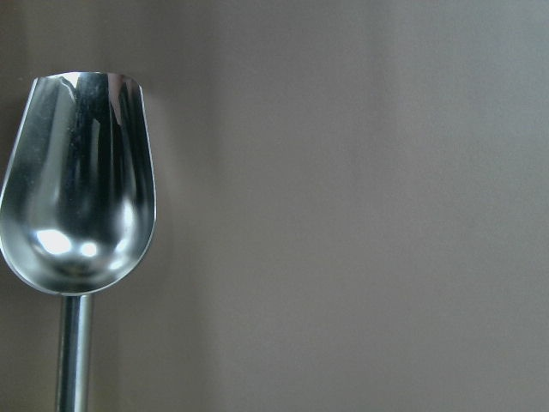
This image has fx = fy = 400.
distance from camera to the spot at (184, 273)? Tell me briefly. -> Its depth is about 11.7 inches.
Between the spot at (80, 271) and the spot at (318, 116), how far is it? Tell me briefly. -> My estimate is 7.6 inches.
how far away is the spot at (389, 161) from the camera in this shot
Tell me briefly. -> It's 11.5 inches away.
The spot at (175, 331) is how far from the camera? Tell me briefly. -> Maybe 11.8 inches.
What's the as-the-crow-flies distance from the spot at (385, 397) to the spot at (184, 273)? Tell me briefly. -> It's about 7.2 inches.
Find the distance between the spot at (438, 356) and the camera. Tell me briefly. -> I'd say 12.2 inches.
